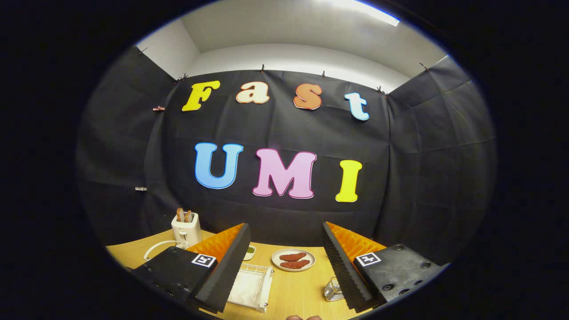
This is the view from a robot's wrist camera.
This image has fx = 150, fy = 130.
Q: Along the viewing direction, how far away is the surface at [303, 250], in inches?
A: Its depth is about 26.3 in.
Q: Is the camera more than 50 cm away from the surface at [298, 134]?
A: Yes.
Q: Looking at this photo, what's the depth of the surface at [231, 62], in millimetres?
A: Roughly 980 mm.
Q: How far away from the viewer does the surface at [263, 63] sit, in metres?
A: That's 0.987 m.
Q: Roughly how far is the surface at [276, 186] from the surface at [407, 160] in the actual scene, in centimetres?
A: Around 90.0 cm, point to point.
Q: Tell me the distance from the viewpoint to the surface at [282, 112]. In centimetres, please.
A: Around 87.4 cm.
